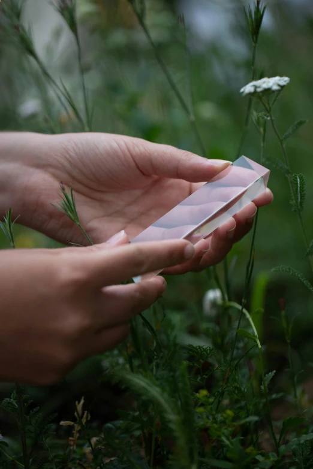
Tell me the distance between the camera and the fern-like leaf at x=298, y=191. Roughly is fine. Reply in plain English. Roughly 44 cm from the viewpoint.
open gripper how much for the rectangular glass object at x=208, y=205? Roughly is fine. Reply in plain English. Around 3 cm, I'd say.
